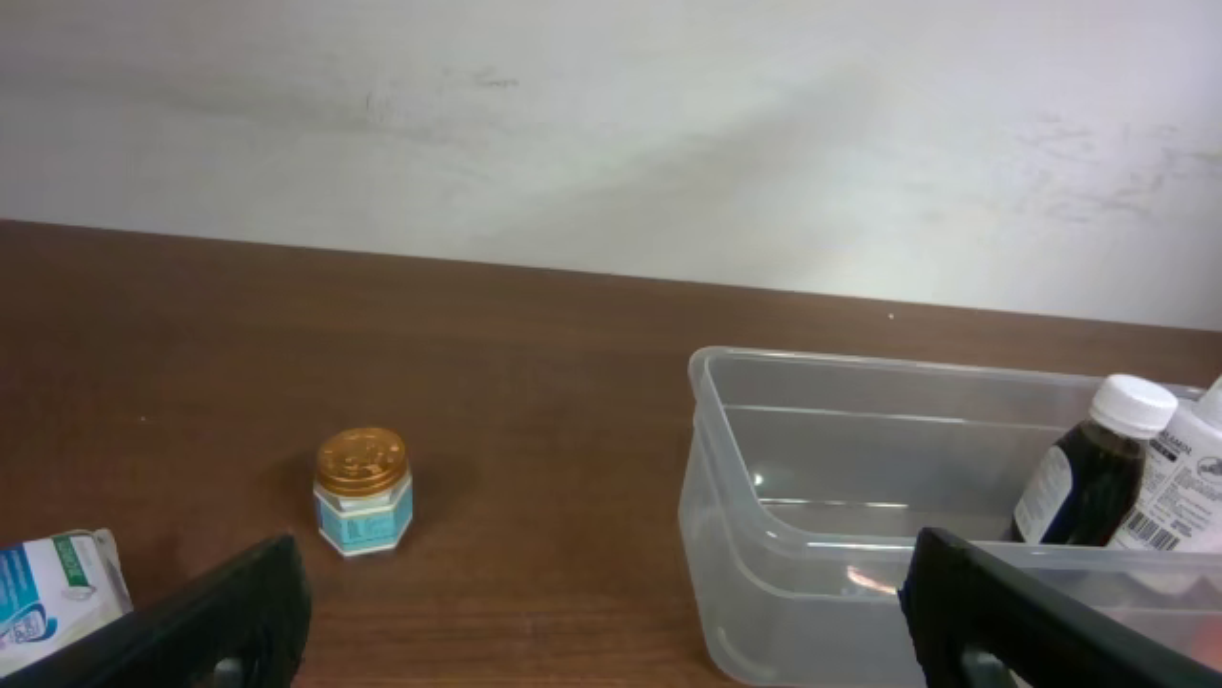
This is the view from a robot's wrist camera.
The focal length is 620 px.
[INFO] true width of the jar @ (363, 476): 4.2 centimeters
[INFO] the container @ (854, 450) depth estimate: 34.9 centimeters
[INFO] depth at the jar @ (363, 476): 27.5 centimeters
